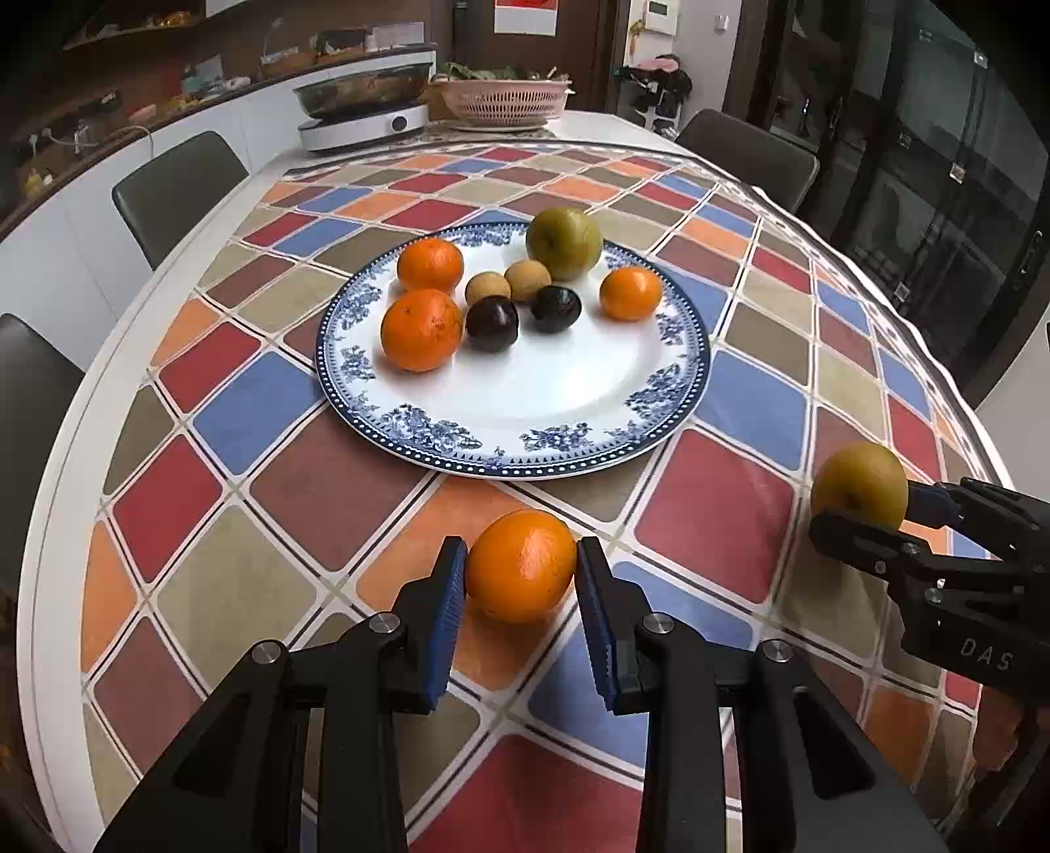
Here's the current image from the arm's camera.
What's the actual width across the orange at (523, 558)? 3 centimeters.
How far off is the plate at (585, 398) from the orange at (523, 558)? 11 centimeters.
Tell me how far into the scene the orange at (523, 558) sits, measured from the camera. 10 centimeters.
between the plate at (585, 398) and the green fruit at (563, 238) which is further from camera The green fruit.
